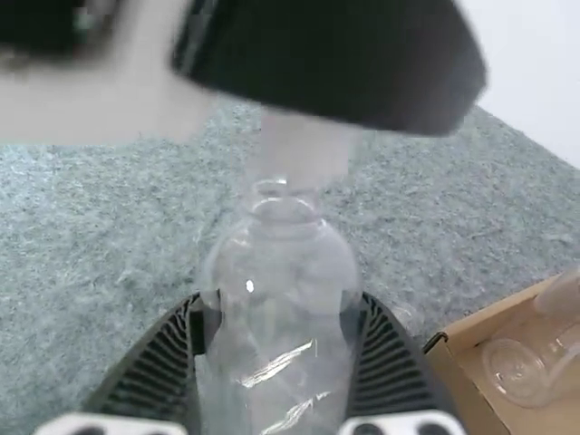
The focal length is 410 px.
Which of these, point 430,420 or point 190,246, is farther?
point 190,246

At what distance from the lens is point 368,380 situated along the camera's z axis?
0.089 meters

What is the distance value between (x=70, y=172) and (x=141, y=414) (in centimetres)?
22.8

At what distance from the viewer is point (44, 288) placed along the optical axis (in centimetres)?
21.7

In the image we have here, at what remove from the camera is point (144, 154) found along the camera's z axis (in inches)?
11.09

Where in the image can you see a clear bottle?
[276, 273]

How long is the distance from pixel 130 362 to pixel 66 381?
136mm

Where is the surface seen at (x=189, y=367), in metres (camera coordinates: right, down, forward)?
(-0.025, 0.034, 0.094)

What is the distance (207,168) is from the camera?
0.930 ft

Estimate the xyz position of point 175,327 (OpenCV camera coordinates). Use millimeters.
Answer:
(-31, 28, 105)

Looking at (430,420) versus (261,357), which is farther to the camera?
(261,357)

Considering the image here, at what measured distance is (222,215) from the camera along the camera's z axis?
0.261 m

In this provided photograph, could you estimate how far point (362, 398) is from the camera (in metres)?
0.084

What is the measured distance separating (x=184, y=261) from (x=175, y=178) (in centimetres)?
6.5

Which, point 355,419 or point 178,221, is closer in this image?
point 355,419

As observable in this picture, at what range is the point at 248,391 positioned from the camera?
12.8 cm

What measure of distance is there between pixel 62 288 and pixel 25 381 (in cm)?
4.8

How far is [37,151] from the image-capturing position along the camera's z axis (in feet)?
0.886
